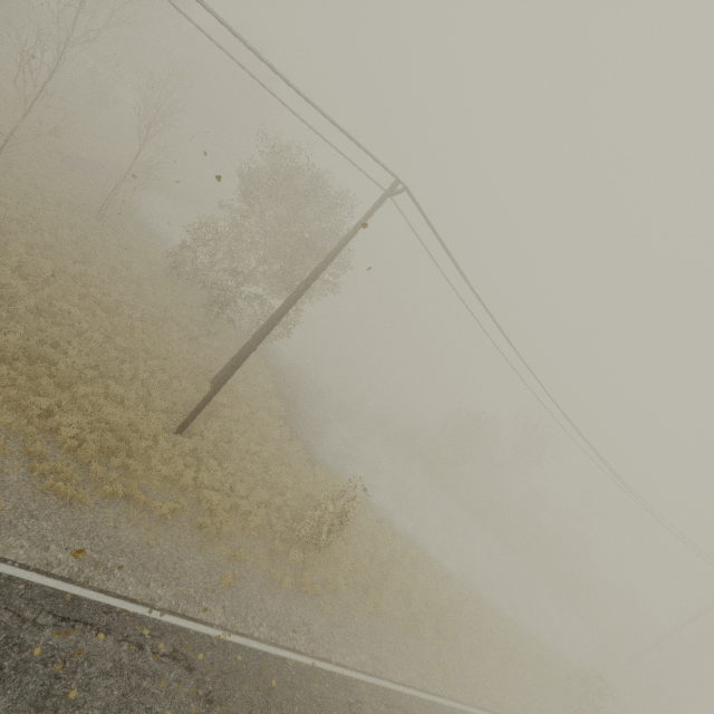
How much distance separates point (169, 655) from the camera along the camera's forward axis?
8469 millimetres

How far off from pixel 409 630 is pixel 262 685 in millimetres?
8127

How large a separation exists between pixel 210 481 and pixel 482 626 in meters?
16.2

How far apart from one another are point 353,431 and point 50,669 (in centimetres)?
2050

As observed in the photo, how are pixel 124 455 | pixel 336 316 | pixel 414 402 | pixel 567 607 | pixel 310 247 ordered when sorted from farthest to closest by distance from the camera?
pixel 336 316
pixel 414 402
pixel 567 607
pixel 310 247
pixel 124 455

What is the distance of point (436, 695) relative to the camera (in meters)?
13.6

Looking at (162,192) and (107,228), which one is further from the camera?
(162,192)

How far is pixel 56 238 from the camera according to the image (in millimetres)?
17547

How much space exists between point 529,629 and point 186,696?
24.6 meters

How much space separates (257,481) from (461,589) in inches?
566

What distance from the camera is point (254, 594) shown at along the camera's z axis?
1139 cm

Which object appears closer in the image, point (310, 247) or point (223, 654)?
point (223, 654)

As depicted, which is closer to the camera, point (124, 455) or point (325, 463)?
point (124, 455)

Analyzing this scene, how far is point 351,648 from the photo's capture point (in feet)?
41.1

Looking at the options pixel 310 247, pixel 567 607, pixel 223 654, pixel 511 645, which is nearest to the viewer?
pixel 223 654

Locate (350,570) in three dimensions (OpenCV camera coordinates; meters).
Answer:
(-0.27, 9.29, 15.52)

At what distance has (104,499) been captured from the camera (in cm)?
1017

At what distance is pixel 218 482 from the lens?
13258 millimetres

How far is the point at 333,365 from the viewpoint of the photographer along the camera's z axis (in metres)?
34.5

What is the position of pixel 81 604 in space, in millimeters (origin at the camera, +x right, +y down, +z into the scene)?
(-6187, 5559, 8031)
